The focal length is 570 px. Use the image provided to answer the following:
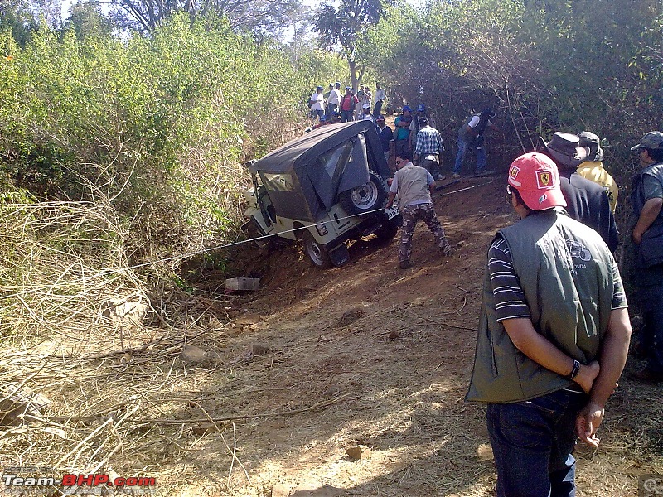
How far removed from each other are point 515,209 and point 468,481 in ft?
5.91

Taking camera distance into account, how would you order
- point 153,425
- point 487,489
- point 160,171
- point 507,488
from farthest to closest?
point 160,171
point 153,425
point 487,489
point 507,488

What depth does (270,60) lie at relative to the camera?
605 inches

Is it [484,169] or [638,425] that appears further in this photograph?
[484,169]

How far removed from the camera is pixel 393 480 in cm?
334

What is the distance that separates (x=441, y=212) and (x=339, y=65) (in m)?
19.9

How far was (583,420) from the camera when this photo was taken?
2096 mm

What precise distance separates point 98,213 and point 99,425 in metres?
3.26

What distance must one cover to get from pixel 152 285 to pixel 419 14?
11280 mm

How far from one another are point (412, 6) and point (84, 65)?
30.6 feet

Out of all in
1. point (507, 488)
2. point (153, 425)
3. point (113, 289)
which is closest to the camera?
point (507, 488)

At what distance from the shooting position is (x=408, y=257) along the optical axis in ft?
26.7

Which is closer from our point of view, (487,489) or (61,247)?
(487,489)

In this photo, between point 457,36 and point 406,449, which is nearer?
point 406,449

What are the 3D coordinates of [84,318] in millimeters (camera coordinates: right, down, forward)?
(-2237, 635, 5176)

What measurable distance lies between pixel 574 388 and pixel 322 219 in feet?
21.2

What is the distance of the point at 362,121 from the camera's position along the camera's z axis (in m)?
9.01

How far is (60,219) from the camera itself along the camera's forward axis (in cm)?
661

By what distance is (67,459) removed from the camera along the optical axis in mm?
3693

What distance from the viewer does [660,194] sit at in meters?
3.89

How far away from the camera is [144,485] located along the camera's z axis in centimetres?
352

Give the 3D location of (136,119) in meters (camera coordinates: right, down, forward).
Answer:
(-3.03, -2.00, 8.87)

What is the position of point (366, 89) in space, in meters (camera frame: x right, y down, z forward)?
(1.29, -5.80, 20.84)
